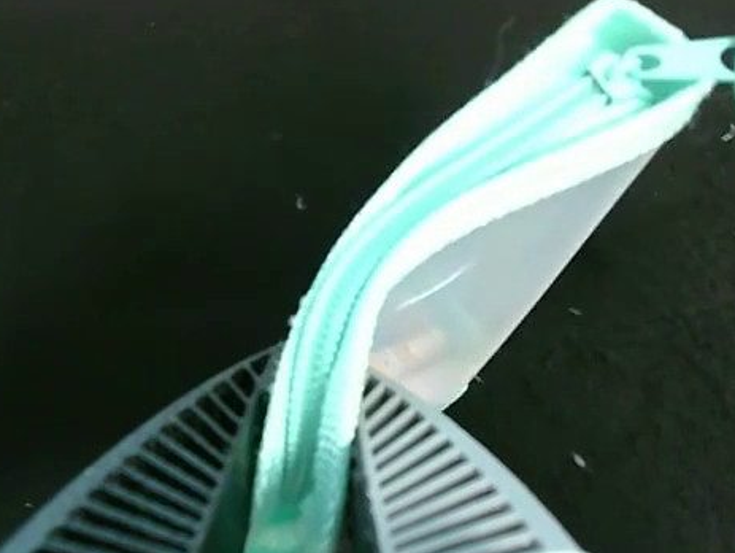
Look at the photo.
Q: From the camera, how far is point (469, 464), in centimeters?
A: Around 10.1cm.
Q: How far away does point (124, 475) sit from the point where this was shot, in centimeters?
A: Around 9.8cm.
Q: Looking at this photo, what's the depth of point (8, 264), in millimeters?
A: Around 382mm.
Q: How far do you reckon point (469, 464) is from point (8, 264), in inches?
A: Around 13.8in.
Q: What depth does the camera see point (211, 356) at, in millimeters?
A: Around 339mm.
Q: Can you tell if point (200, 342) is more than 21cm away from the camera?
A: Yes.
